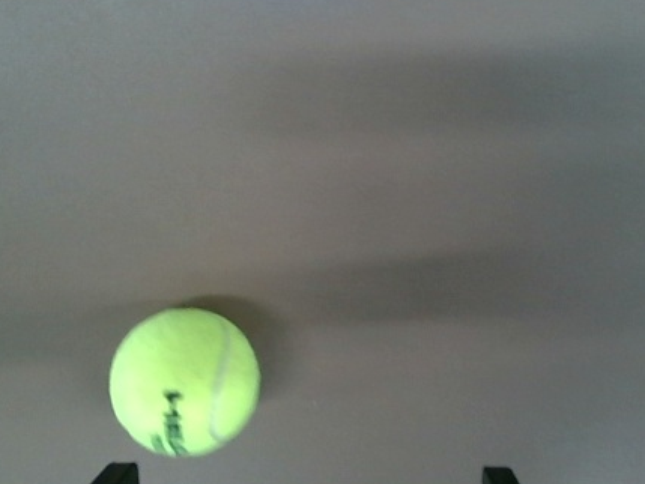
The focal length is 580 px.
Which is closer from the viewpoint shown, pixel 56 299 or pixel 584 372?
pixel 56 299

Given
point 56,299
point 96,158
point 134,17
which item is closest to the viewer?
point 134,17

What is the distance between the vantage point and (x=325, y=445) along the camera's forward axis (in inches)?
13.02

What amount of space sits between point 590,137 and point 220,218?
0.179 metres

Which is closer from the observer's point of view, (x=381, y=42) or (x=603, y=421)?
(x=381, y=42)

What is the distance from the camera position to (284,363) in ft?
1.014

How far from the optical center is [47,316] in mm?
292

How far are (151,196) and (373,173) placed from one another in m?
0.103

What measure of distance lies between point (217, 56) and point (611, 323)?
9.64 inches

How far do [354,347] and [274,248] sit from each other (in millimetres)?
70

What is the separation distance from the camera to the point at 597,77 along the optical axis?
0.856 feet

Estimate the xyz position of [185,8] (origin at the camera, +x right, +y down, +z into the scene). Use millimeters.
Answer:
(-55, -95, 244)

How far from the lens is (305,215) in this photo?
0.279m

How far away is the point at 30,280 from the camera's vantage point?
0.935 feet

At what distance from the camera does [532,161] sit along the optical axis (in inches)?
10.80

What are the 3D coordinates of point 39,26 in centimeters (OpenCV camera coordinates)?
(-11.4, -8.7, 24.5)

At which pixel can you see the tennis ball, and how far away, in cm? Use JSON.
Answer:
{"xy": [185, 382], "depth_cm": 24.3}

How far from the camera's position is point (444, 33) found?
25.2cm
